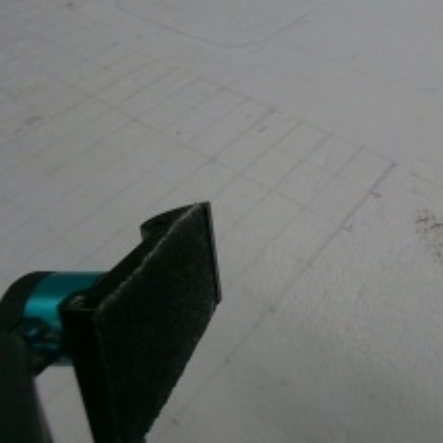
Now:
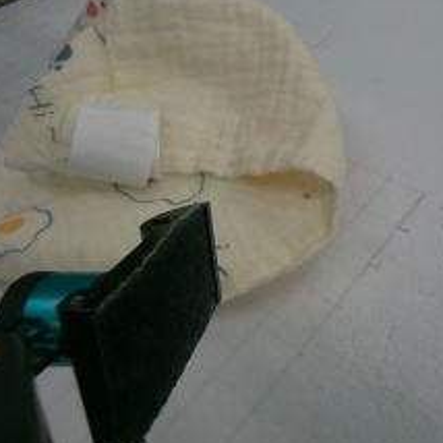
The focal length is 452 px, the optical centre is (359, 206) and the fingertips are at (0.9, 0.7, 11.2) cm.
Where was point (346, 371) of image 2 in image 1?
[316, 325]
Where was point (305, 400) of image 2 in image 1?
[276, 351]
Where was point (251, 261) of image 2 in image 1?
[225, 225]
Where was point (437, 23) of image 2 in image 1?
[414, 3]
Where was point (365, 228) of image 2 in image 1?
[337, 193]
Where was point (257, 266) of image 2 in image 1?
[231, 229]
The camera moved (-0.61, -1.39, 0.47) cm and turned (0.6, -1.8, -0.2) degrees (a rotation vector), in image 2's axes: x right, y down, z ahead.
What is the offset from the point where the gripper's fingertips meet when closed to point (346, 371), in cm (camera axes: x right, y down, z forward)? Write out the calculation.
Same point in image 1: (316, 325)
Lens distortion: small
With the camera's turn undone = (316, 325) rotated by (-0.6, 1.8, 0.2) degrees = (330, 330)
Parallax in y = 330 − 371 = -41 px
Pixels from centre = 330 − 206 = 124 px
Depth = (focal length × move down − pixels from centre × move ahead) / parallax = (452 × (-1.39) − 124 × 0.47) / (-41) = (-628.28 − 58.28) / (-41) = -686.56 / (-41) = 16.7 cm
Right of the camera = (x − centre x) × depth / focal length = (346 − 359) × 16.7 / 452 = -0.5 cm
Down from the camera = (y − centre y) × depth / focal length = (371 − 206) × 16.7 / 452 = 6.1 cm
From the fingertips = (right, down, depth) − fingertips = (-0.5, 6.1, 16.7) − (0.9, 0.7, 11.2) = (-1.4, 5.4, 5.5) cm
Would closing now pinch that exact spot? no
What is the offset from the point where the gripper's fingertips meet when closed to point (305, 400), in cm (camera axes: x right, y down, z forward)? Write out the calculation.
Same point in image 1: (276, 351)
Lens distortion: small
With the camera's turn undone = (276, 351) rotated by (-0.6, 1.8, 0.2) degrees = (290, 355)
Parallax in y = 355 − 400 = -45 px
Pixels from centre = 355 − 206 = 149 px
Depth = (focal length × move down − pixels from centre × move ahead) / parallax = (452 × (-1.39) − 149 × 0.47) / (-45) = (-628.28 − 70.03) / (-45) = -698.31 / (-45) = 15.5 cm
Right of the camera = (x − centre x) × depth / focal length = (305 − 359) × 15.5 / 452 = -1.9 cm
Down from the camera = (y − centre y) × depth / focal length = (400 − 206) × 15.5 / 452 = 6.7 cm
From the fingertips = (right, down, depth) − fingertips = (-1.9, 6.7, 15.5) − (0.9, 0.7, 11.2) = (-2.8, 6.0, 4.3) cm
Would closing now pinch that exact spot? no
